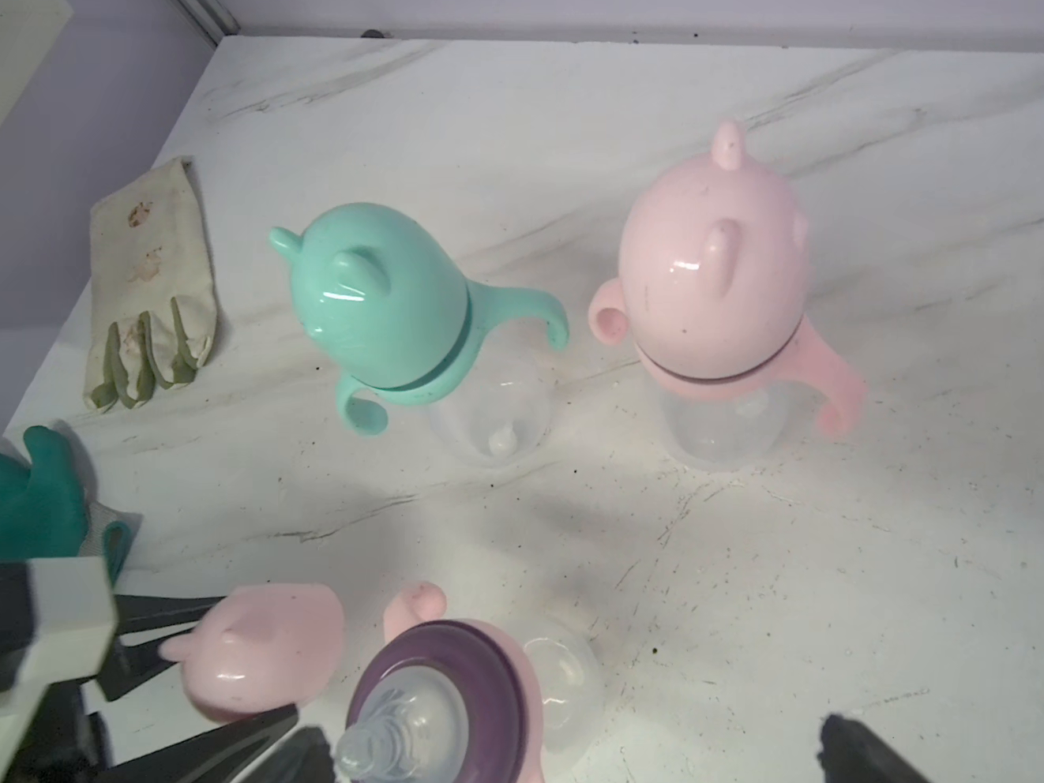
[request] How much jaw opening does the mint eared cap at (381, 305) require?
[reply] ~6.6cm
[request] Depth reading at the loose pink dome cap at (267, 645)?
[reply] ~25.4cm
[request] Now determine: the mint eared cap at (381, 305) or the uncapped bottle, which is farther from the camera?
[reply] The mint eared cap
